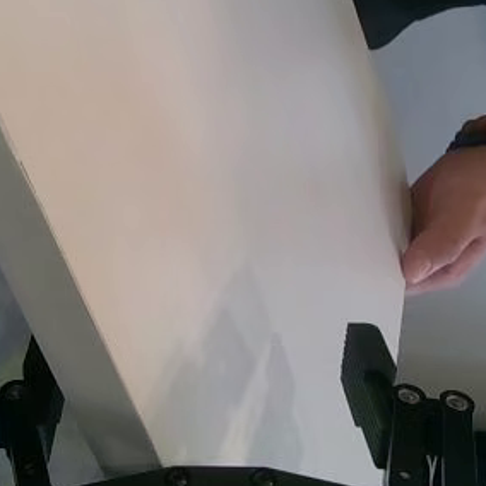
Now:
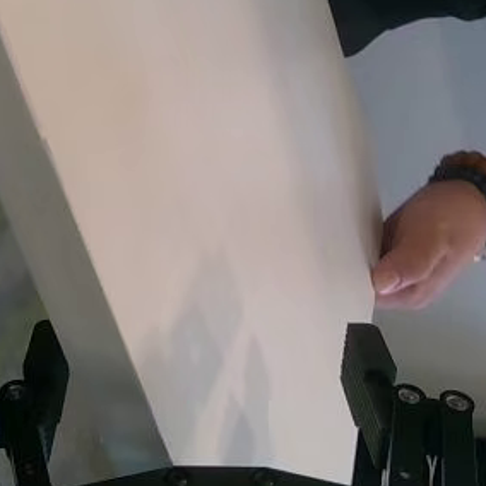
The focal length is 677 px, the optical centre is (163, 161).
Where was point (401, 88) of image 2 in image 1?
[437, 75]
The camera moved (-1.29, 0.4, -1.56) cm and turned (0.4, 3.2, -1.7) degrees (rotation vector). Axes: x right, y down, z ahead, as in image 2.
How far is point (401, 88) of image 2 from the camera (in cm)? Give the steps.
Same point in image 1: (437, 75)
Lens distortion: small
Without the rotation = (437, 75) rotated by (-0.4, -3.2, 1.7) degrees = (396, 89)
Shift in x = 396 - 401 = -5 px, too small to triangulate
Depth: about 132.8 cm
